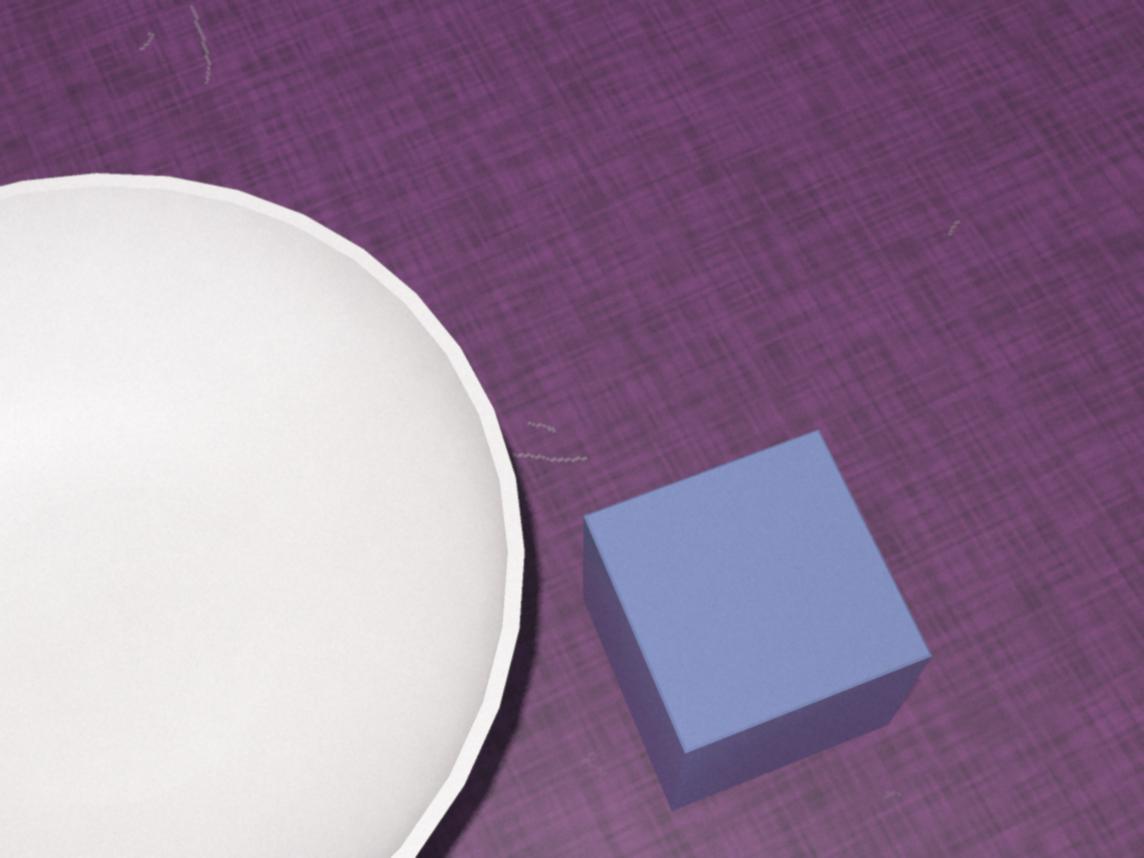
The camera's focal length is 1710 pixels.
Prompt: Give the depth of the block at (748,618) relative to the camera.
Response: approx. 31.5 cm

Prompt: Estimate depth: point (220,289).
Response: approx. 37.1 cm

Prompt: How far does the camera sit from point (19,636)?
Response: approx. 36.1 cm

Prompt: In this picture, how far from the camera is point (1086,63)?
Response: approx. 42.6 cm

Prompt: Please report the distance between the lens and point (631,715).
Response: approx. 35.7 cm

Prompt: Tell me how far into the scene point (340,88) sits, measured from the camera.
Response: approx. 42.4 cm

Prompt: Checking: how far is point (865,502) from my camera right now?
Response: approx. 37.7 cm

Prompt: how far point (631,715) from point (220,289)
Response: approx. 12.7 cm

